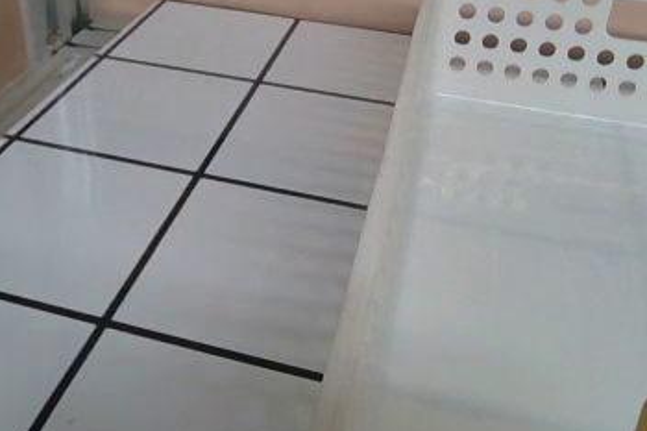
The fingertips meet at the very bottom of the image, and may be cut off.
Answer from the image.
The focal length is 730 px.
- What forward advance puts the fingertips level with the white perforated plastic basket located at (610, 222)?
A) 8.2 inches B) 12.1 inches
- A
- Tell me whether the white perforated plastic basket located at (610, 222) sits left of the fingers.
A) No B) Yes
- A
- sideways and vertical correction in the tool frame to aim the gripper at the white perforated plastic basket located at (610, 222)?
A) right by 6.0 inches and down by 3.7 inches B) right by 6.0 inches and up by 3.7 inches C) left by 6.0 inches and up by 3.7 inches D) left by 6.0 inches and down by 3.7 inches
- A
